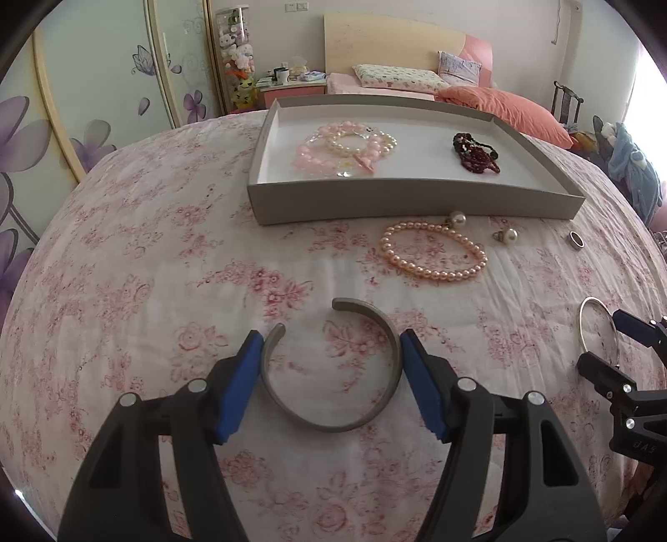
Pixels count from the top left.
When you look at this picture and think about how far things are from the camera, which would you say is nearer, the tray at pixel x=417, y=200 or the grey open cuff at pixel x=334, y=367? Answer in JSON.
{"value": "grey open cuff"}
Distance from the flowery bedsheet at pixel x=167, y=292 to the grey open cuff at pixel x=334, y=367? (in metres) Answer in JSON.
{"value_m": 0.114}
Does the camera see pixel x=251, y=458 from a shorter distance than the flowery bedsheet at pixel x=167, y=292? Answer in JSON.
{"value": true}
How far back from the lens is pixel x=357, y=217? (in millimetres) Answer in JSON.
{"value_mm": 175}
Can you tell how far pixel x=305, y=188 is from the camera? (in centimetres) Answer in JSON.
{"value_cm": 14.8}
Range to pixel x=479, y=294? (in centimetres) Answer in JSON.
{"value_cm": 13.9}
